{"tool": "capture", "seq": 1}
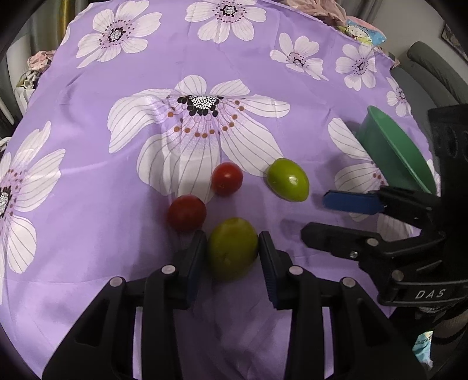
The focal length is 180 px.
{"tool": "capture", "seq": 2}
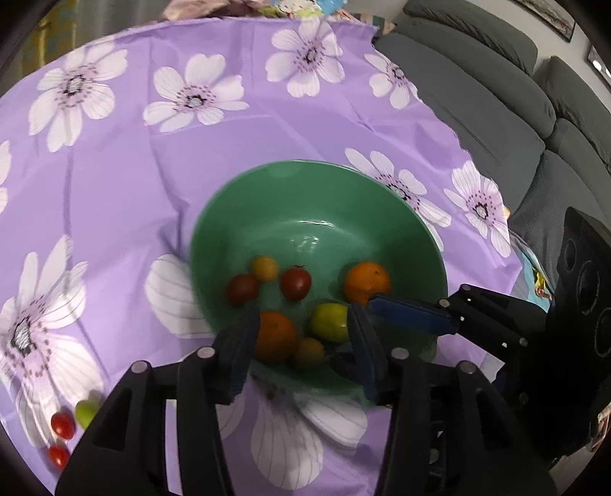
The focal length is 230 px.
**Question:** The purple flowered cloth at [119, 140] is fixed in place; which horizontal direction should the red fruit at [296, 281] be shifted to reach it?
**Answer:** left

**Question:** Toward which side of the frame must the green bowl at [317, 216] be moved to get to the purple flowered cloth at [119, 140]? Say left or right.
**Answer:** left

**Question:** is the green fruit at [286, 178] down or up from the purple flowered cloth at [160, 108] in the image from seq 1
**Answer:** down

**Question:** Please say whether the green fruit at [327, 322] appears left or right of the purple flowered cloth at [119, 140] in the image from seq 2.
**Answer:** right

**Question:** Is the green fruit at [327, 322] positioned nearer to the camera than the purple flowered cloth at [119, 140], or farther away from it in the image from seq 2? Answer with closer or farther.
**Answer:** closer

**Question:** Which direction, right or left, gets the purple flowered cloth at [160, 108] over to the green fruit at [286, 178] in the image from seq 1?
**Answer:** right

